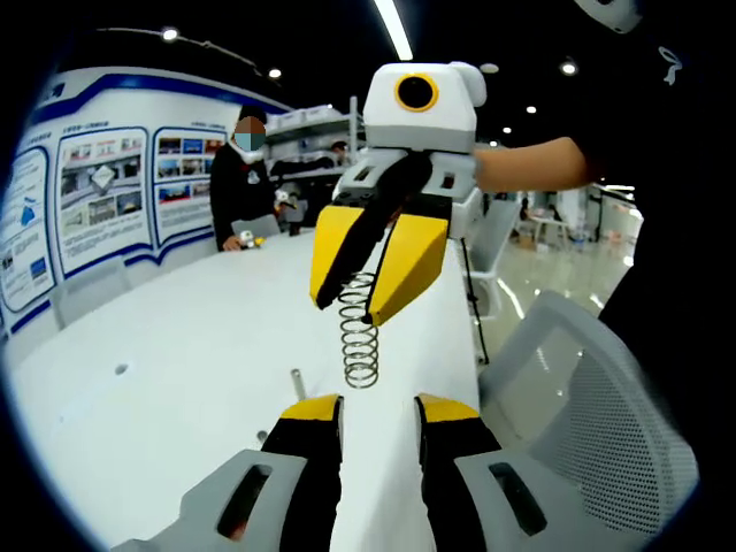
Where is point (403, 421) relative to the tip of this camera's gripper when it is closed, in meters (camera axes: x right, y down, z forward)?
(0.031, 0.109, 0.141)

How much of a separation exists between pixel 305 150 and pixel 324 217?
11.828ft

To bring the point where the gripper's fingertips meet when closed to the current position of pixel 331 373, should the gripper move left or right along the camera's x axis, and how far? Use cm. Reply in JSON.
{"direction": "left", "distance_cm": 6.6}

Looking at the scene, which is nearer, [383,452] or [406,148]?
[406,148]

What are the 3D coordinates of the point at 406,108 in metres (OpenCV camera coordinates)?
(0.021, -0.110, 0.125)

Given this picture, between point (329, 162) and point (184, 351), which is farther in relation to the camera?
point (329, 162)

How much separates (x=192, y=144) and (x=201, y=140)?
0.127m

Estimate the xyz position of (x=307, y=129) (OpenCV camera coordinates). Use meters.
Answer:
(-0.714, -1.640, 2.183)

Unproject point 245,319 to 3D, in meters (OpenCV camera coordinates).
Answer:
(-0.283, 0.082, 0.480)

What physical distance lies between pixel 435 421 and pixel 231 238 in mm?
1395

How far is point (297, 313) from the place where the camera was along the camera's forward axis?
515 millimetres

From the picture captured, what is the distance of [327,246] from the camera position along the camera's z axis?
97 millimetres

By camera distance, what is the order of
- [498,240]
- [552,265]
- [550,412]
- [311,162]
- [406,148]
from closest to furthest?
[406,148], [550,412], [498,240], [311,162], [552,265]

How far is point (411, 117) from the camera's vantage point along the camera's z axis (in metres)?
0.130

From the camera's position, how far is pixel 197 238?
195.8 centimetres

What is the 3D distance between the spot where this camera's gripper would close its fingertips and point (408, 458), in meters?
0.160

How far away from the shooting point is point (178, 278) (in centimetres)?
73.4

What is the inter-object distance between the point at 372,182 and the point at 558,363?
267 millimetres

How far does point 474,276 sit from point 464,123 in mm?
907

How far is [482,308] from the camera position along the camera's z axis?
42.86 inches

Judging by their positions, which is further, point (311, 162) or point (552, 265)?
point (552, 265)

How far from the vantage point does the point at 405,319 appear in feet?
1.615

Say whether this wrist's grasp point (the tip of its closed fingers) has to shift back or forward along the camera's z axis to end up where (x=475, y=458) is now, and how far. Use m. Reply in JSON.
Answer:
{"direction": "back", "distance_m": 0.062}

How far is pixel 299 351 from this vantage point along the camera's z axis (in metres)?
0.386

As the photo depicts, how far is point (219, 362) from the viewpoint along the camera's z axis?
13.26 inches

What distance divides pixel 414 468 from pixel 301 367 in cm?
22.6

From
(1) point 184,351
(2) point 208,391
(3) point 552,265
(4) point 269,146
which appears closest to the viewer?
(2) point 208,391
